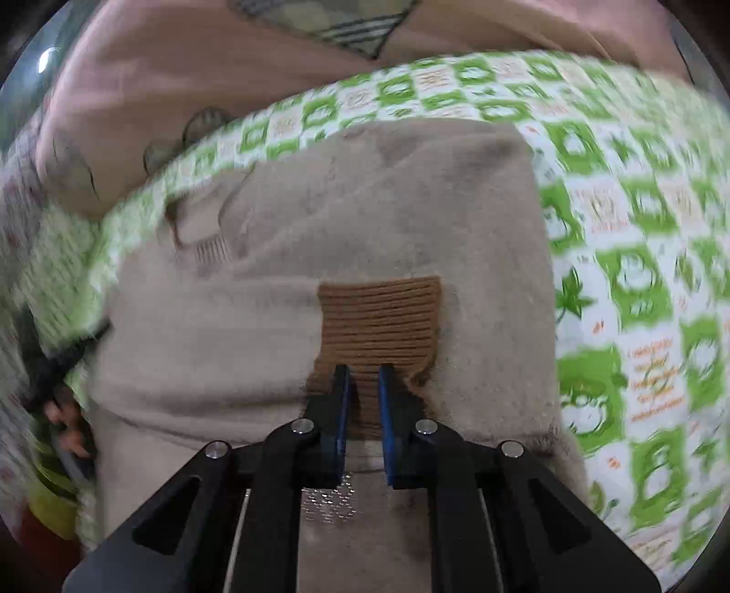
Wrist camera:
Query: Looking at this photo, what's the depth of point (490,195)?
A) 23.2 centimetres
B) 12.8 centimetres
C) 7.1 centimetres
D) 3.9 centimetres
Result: B
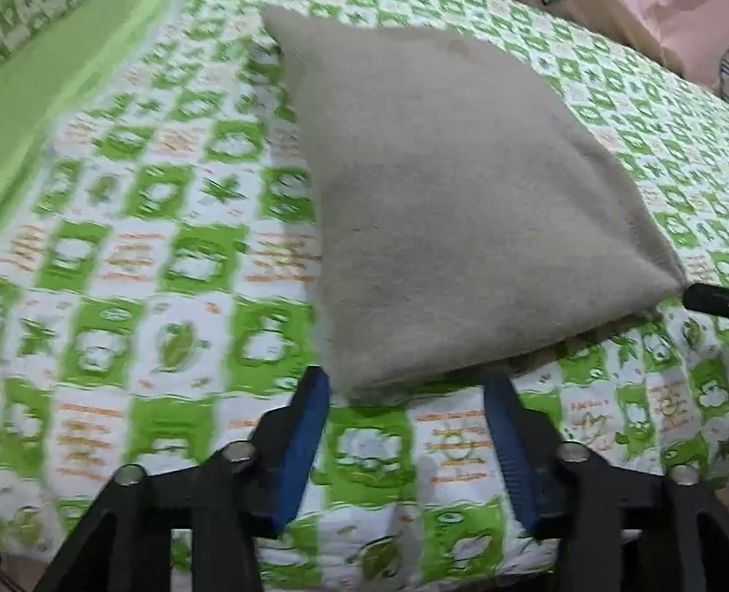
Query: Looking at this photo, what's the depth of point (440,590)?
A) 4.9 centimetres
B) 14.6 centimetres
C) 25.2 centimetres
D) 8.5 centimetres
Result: B
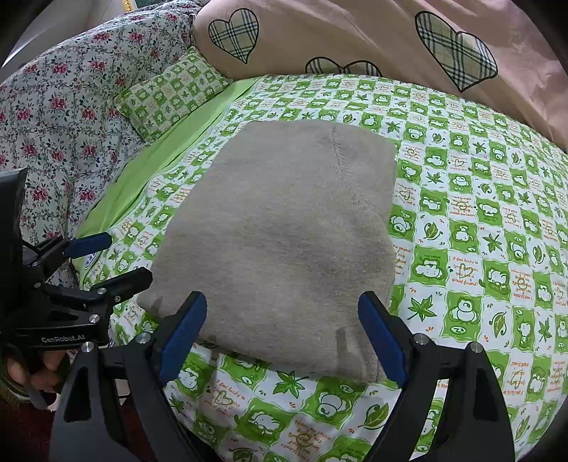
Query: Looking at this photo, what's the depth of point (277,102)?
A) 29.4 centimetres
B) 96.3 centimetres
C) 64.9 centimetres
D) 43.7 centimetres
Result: D
